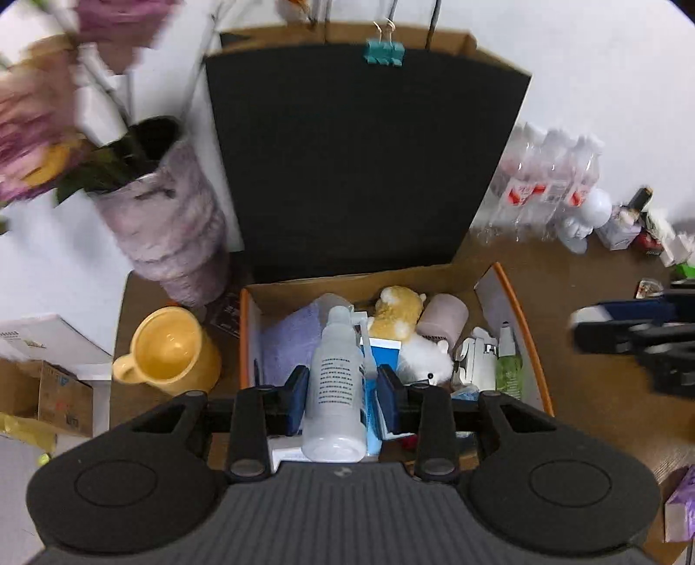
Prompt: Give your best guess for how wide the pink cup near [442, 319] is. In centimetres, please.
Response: Roughly 5.5 centimetres.

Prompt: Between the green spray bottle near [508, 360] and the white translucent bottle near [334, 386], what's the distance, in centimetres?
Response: Roughly 30.4 centimetres.

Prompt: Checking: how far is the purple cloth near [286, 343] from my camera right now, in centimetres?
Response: Roughly 36.6 centimetres.

